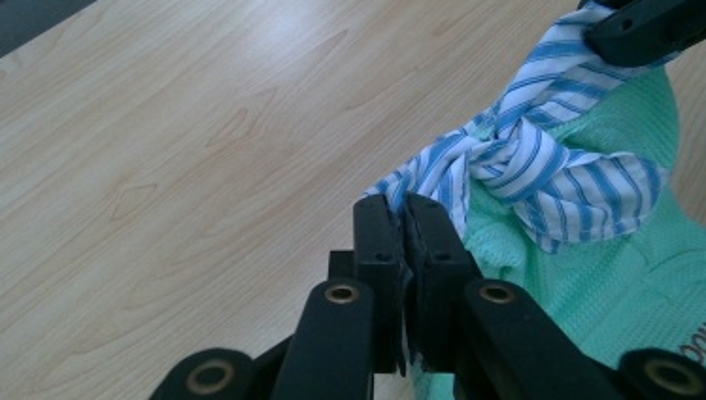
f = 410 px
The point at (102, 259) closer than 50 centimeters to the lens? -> Yes.
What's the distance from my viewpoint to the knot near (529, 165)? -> 10.2 centimeters.
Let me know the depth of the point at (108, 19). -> 31.5 centimeters.
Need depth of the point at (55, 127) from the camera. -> 26.7 centimeters.
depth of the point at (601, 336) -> 18.5 centimeters.
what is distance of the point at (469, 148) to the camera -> 10.1 centimeters.
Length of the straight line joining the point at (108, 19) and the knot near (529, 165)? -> 34.3 centimeters.
